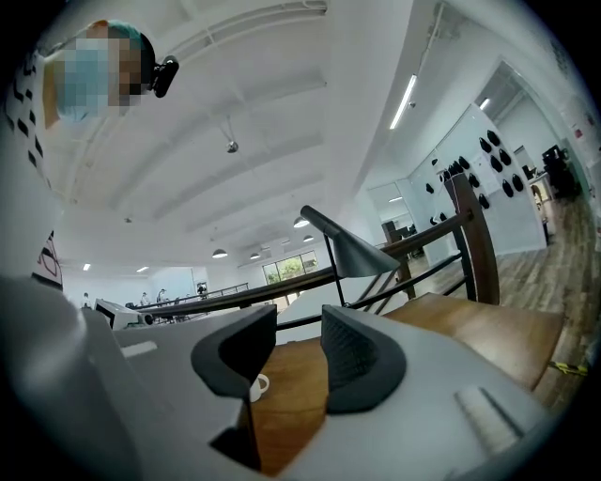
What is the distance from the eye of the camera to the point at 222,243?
6345mm

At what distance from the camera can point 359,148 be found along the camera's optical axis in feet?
6.581

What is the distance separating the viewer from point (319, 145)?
3.401m

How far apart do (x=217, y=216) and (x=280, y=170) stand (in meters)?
3.007

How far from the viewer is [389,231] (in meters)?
2.043

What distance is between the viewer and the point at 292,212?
629.5 centimetres

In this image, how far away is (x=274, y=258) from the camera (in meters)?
6.908

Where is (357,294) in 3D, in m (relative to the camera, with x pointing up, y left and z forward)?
(-0.898, -0.929, 1.994)

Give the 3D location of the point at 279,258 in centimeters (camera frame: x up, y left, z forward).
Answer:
(-112.1, 85.6, 690.6)

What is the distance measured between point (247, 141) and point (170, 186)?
2.380 meters

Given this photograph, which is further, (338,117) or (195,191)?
(195,191)

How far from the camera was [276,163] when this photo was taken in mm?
3663

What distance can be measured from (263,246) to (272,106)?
5.813m

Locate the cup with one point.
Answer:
[255, 384]

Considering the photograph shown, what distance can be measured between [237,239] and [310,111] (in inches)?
227.77

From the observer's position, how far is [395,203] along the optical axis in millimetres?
3433

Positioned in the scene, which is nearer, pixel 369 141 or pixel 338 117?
pixel 369 141

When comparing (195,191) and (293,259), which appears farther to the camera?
(293,259)
